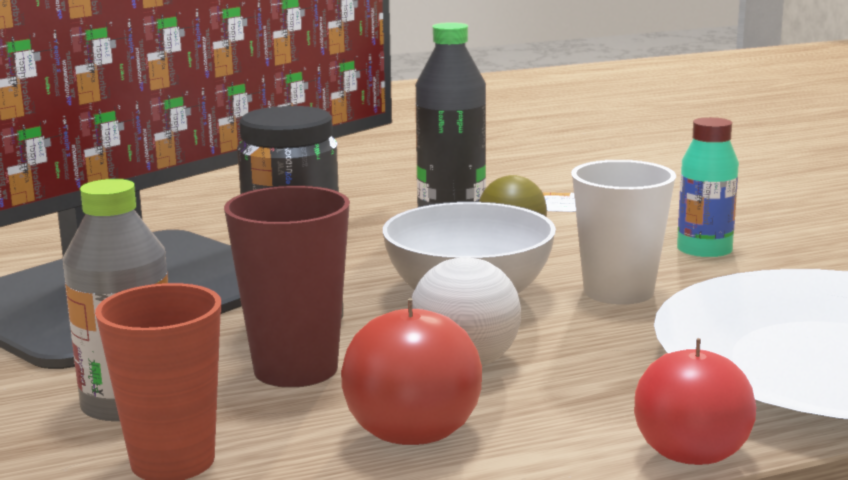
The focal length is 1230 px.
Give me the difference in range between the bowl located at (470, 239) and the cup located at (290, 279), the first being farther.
21.5 centimetres
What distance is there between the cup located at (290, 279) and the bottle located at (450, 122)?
35.0 centimetres
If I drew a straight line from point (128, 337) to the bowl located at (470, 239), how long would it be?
37.8 centimetres
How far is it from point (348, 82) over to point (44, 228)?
29.5 centimetres
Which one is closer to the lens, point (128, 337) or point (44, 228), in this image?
point (128, 337)
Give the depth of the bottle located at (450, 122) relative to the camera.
104.5 centimetres
